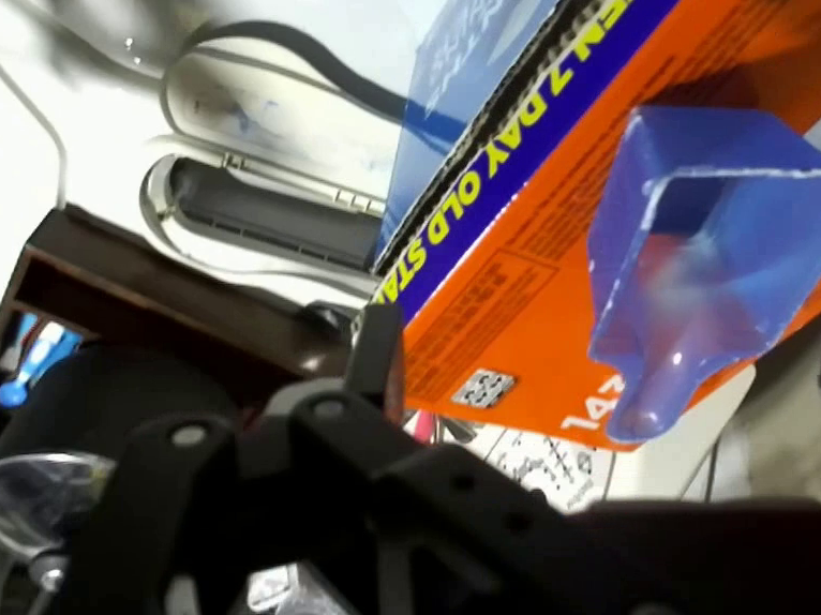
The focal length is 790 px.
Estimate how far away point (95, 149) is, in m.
0.61
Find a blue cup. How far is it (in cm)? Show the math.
Position in the image: (714, 251)
Edge pixels: (609, 437), (778, 119)
Size in pixels = √((778 − 609)² + (437 − 119)²) = 360 px
True size ≈ 11.8 cm
Distance = focal length × true size / size in pixels = 790 × 11.8 / 360 = 25.9 cm
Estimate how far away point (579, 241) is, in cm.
26.3
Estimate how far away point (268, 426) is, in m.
0.12
